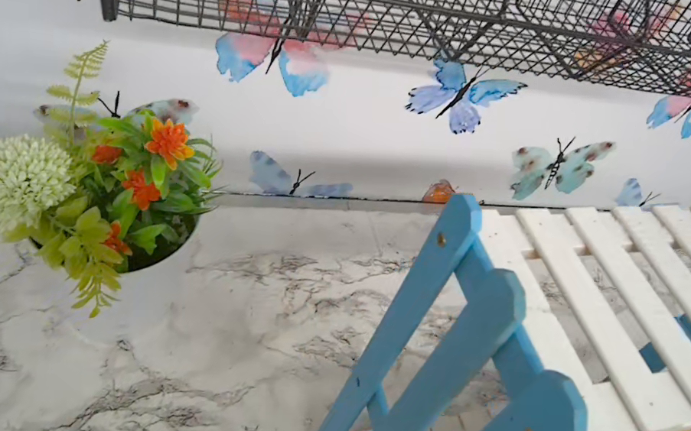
In this picture, how far from the camera is pixel (113, 198)? Reply in plain English.
Answer: That's 36.0 centimetres.
In this picture, how far from the camera is pixel (294, 429)? Reply in plain English.
Answer: That's 44.2 centimetres.
In this picture, how far from the camera is pixel (663, 405)? Reply in plain English.
Answer: That's 20.7 centimetres.
In this picture, how far from the camera is pixel (426, 185)? Reply in plain English.
Answer: That's 68.1 centimetres.
In this picture, how far from the camera is pixel (553, 394)? Reply in plain English.
Answer: That's 17.9 centimetres.
In this picture, how far from the camera is pixel (276, 212)? Reply in plain English.
Answer: That's 58.4 centimetres.
Report the depth value at pixel (210, 225). Reply in plain English.
Answer: Around 54.7 centimetres.
